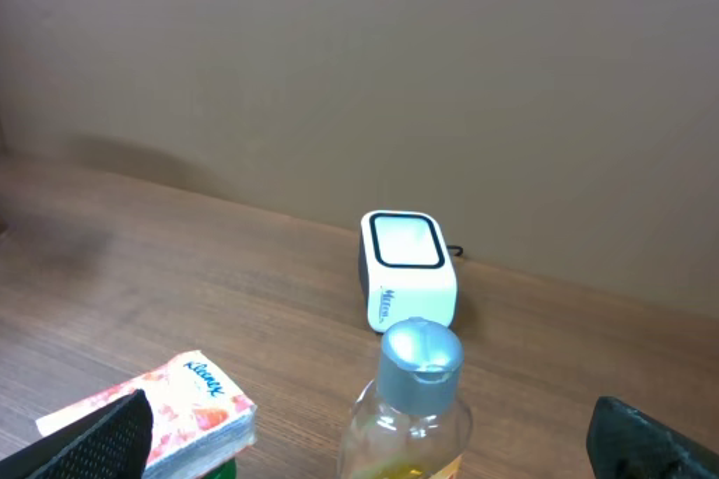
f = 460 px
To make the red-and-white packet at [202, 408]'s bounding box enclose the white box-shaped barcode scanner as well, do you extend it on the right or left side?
right
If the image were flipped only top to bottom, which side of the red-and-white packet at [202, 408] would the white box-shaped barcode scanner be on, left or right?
right
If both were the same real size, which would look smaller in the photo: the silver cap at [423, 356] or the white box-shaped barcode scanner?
the white box-shaped barcode scanner
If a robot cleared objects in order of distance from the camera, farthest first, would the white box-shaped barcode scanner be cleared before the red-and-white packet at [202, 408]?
yes
